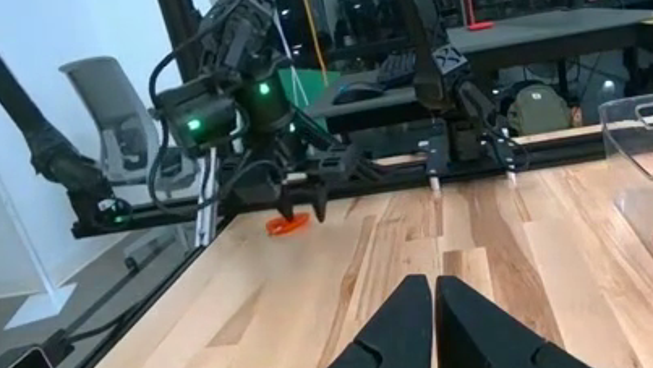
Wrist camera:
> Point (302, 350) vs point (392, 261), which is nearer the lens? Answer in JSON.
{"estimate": "point (302, 350)"}
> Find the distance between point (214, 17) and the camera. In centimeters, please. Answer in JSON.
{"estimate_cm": 58}
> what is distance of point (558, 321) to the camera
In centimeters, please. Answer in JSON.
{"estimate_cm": 38}
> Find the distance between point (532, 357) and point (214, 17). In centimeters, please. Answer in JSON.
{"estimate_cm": 56}
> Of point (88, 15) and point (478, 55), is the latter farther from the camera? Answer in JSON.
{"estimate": false}
